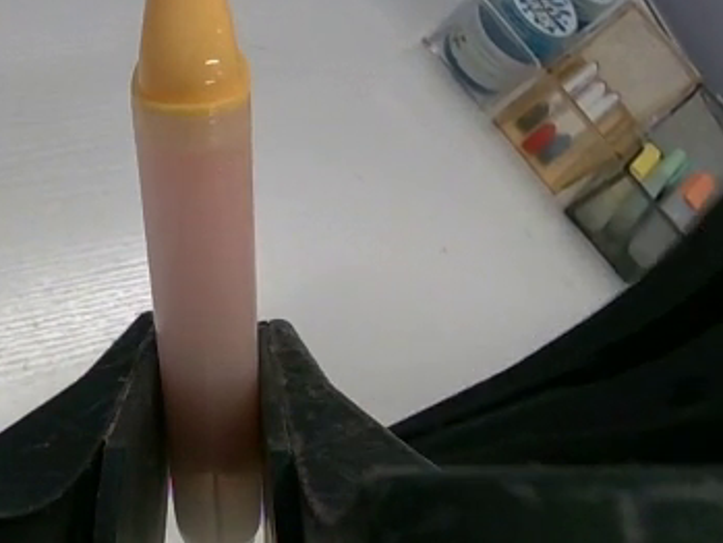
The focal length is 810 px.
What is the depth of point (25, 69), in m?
0.454
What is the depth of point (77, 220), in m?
0.429
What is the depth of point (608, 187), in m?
0.570
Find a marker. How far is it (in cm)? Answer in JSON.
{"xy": [193, 77], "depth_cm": 9.4}
